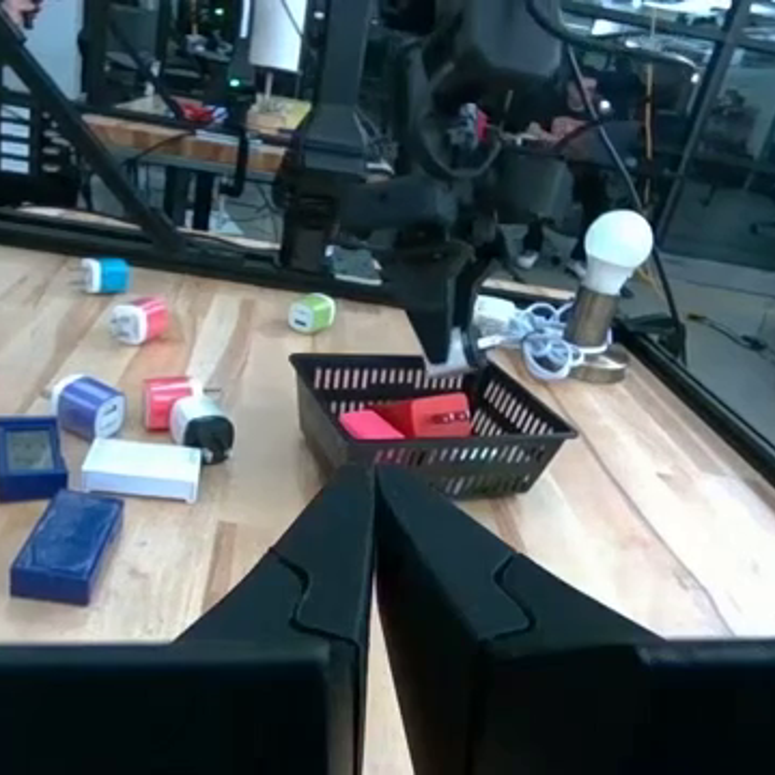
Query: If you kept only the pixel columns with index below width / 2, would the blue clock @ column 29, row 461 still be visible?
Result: yes
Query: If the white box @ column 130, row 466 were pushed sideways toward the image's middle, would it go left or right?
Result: right
